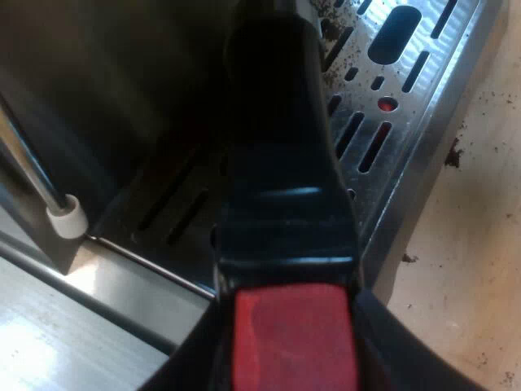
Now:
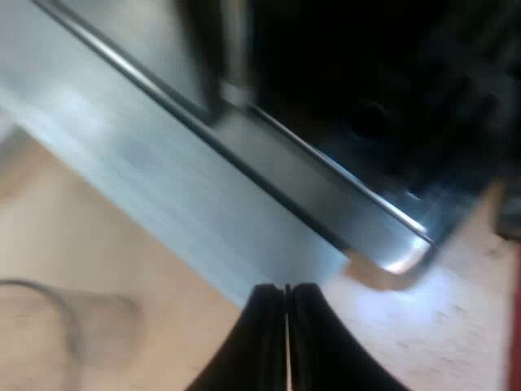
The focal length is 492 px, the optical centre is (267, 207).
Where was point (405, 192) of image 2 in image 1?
hidden
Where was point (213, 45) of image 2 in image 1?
[18, 173]
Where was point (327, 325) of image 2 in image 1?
on the gripper
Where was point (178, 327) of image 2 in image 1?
out of view
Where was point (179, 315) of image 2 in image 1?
out of view
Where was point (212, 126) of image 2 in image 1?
[64, 272]
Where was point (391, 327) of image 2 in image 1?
out of view
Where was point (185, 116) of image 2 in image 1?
[37, 267]
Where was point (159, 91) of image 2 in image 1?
[11, 248]
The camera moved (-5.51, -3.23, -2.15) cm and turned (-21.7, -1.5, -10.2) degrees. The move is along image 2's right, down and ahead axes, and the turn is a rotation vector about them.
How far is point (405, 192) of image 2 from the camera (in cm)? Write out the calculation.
Same point in image 1: hidden, so can't triangulate
Depth ≈ 23.2 cm
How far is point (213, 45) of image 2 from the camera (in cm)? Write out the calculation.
Same point in image 1: (18, 173)
Lens distortion: small
Without the rotation = (18, 173) rotated by (21.7, 1.5, 10.2) degrees = (33, -77)
Disparity in x = 33 - 213 = -180 px
Pixels from centre = 33 - 267 = -234 px
Depth = (focal length · move right - pixels from centre · move ahead) / disparity = (492 · (-5.51) - (-234) · (-2.15)) / (-180) = (-2710.92 - 503.1) / (-180) = -3214.02 / (-180) = 17.9 cm
